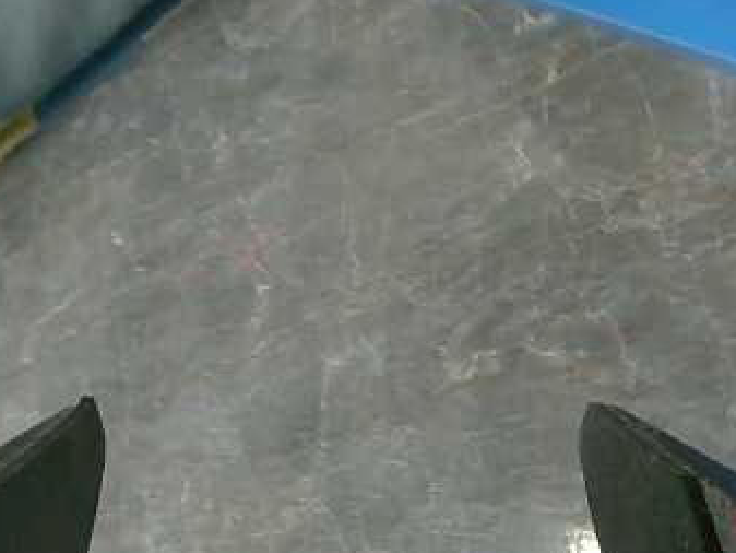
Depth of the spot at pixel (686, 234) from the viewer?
Approx. 31.2cm
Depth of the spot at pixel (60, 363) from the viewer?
Approx. 50.3cm
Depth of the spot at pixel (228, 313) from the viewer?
Approx. 43.4cm
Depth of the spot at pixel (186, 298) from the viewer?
Approx. 45.6cm
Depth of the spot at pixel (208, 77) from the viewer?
Approx. 50.0cm
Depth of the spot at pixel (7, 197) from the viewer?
Approx. 59.3cm
